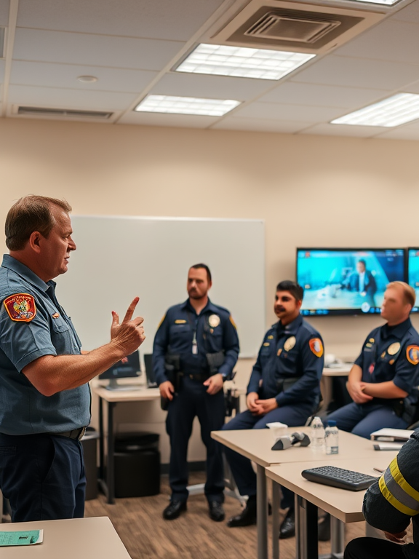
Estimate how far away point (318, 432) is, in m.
3.172
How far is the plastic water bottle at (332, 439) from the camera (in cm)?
299.8
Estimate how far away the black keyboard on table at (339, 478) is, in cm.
245.9
